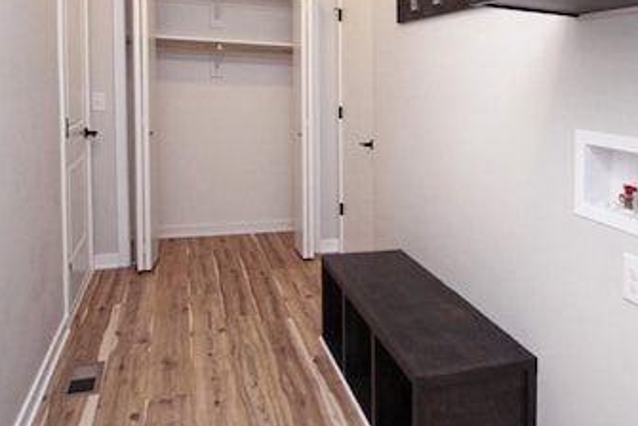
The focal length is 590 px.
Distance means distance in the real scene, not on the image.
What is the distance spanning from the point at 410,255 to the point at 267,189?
99.0 inches

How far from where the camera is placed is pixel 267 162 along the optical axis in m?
5.21

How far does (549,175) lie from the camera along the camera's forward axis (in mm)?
1769

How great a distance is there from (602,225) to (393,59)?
73.0 inches

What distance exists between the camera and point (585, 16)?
1537 millimetres

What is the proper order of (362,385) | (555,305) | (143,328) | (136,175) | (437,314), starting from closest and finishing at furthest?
(555,305) → (437,314) → (362,385) → (143,328) → (136,175)

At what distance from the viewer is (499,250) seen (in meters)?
2.10

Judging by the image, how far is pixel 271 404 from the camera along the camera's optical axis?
8.47ft

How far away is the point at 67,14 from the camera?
3.33 meters

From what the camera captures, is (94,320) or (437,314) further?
(94,320)

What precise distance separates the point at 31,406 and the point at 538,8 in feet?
7.76

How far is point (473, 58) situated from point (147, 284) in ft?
9.01

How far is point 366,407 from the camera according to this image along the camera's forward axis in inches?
96.3

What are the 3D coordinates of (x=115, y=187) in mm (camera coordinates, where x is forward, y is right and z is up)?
(4340, -1374, 202)

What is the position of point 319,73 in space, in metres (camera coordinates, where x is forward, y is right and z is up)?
(4.42, 0.01, 1.07)

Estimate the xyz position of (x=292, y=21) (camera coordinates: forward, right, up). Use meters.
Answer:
(4.92, -0.22, 1.62)

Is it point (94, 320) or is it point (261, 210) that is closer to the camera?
point (94, 320)

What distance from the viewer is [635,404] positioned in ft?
4.94

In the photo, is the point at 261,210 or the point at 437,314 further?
the point at 261,210

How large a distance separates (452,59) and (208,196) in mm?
3185

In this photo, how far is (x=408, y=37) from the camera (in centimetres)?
289

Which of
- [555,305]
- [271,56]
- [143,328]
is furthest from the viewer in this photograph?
[271,56]

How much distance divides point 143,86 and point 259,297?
1.64 m
